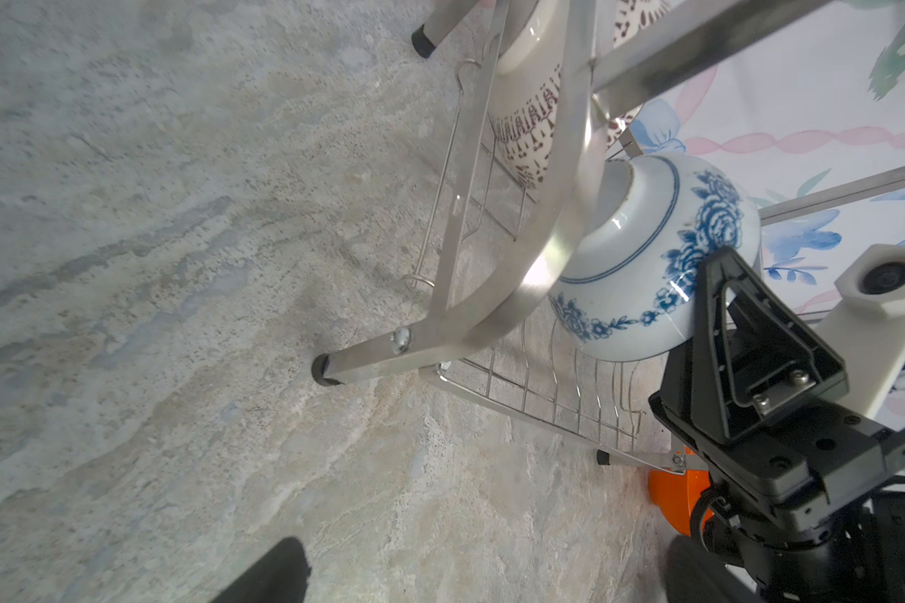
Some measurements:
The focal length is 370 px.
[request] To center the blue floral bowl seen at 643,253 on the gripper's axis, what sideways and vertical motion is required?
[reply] 6.9 cm right, 4.5 cm up
